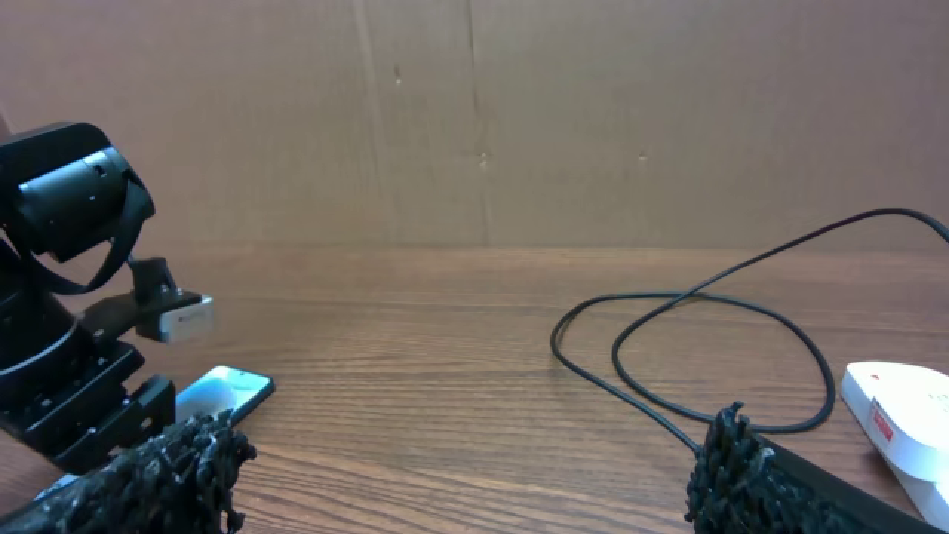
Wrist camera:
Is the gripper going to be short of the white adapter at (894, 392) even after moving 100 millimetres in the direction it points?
yep
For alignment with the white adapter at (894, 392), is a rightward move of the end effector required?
yep
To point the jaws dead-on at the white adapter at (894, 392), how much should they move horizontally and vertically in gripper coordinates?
right by 261 millimetres and down by 122 millimetres
